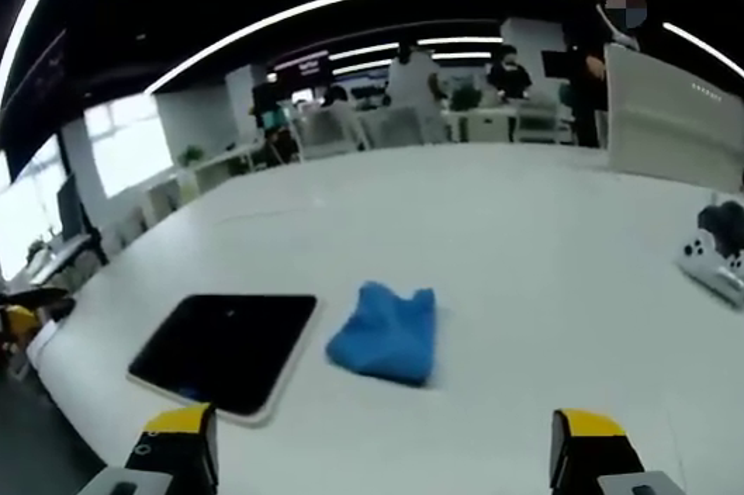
Relative to the camera, the white tabletop at (537, 287) sits at a depth of 28.1 cm.
To grasp the cleaning cloth at (384, 332), the gripper must open about 8.4 cm.
The direct distance between the white tabletop at (537, 287) and the cleaning cloth at (384, 332) works out to 17.4 cm.
